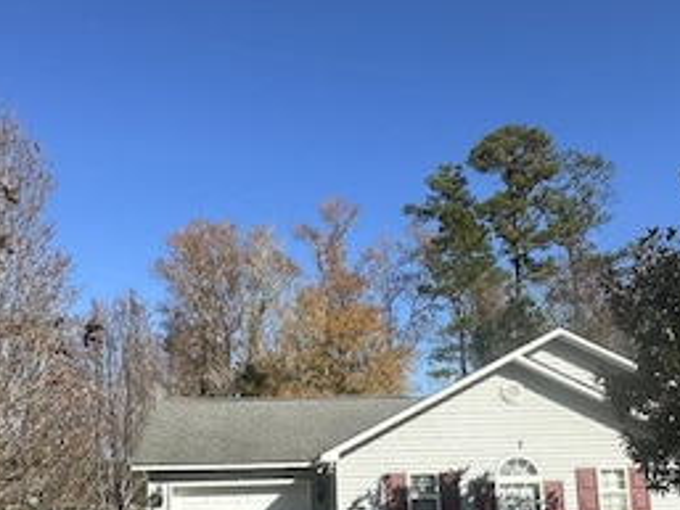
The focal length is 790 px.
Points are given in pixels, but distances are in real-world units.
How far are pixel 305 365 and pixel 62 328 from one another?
58.5 feet

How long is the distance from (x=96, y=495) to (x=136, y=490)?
167 inches

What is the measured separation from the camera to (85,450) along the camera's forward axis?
60.9ft

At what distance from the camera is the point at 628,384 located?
11.0m

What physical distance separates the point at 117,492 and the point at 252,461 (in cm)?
1424

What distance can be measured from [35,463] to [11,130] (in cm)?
714

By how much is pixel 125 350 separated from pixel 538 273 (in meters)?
17.0

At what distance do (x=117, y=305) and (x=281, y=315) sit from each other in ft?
23.6

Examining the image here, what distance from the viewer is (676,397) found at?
10.3 meters

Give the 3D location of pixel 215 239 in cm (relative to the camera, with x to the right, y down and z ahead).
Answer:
(-531, -47, 3398)

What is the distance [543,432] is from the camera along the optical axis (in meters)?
15.2

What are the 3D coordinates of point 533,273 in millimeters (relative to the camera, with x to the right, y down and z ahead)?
(7472, 923, 31382)

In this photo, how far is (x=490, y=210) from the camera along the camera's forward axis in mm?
31916

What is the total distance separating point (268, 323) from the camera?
32.7 meters

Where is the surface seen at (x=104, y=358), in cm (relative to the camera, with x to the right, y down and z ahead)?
(-937, 420, 3086)

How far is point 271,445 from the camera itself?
16.9 m

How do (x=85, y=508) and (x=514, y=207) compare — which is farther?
(x=514, y=207)

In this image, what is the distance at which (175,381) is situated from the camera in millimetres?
34035

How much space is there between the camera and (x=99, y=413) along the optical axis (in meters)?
21.9
